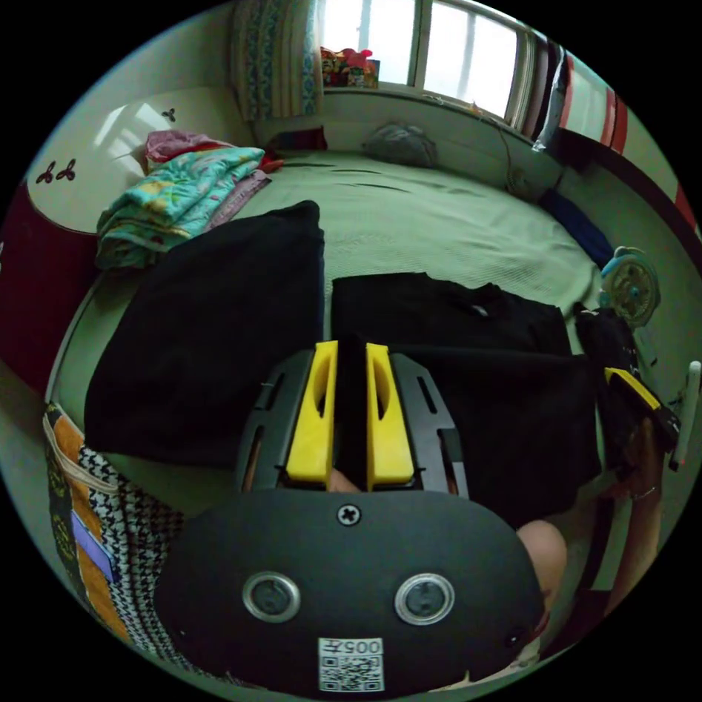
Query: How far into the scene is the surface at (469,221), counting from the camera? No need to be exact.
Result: 79 cm
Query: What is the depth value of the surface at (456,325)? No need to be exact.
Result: 47 cm
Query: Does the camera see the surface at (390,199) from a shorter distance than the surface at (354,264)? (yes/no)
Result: no
